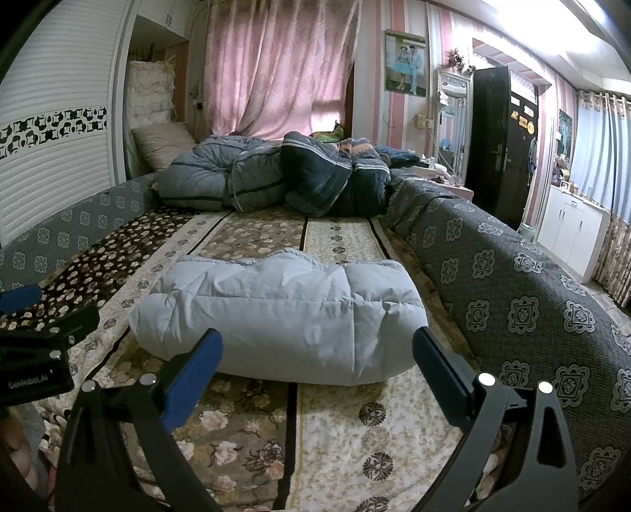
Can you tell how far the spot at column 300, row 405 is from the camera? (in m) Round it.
0.36
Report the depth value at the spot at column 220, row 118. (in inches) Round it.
72
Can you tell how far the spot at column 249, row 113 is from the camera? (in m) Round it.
1.72
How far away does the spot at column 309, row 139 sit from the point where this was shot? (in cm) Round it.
121
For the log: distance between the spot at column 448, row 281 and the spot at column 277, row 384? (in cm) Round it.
49
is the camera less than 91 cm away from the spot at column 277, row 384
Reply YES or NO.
YES
